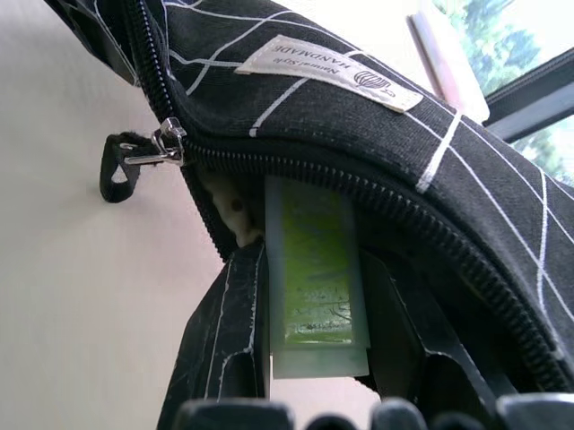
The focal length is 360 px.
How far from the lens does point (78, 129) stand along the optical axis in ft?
0.47

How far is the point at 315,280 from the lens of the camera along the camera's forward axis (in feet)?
0.28

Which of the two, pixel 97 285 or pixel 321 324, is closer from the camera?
pixel 321 324

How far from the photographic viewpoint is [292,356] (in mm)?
80

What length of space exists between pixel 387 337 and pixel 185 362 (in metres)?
0.04

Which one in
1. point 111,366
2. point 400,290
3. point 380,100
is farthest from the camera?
point 111,366

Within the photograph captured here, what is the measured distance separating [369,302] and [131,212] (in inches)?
4.13

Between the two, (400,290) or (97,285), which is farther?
(97,285)

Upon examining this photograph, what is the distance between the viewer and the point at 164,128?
93 millimetres

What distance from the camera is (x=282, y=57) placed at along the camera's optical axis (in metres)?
0.10

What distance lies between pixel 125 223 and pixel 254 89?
8.3cm

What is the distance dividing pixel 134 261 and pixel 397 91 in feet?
0.37

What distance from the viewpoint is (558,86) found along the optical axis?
2.137 ft

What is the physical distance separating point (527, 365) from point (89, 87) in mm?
179

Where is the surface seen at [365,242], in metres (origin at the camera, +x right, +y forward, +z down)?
(0.021, 0.089, 0.007)

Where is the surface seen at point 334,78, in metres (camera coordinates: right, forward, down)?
(0.014, 0.096, -0.037)

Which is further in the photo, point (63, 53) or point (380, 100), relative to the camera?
point (63, 53)

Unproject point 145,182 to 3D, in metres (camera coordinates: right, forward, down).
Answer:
(-0.059, 0.152, -0.014)

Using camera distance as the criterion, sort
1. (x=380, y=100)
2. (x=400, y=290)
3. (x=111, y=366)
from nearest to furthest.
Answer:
(x=400, y=290)
(x=380, y=100)
(x=111, y=366)

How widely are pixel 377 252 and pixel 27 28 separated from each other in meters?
0.17

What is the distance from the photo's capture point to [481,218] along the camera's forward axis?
7.7cm

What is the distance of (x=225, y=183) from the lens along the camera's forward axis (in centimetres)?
11.3

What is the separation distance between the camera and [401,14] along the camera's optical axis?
0.49 m
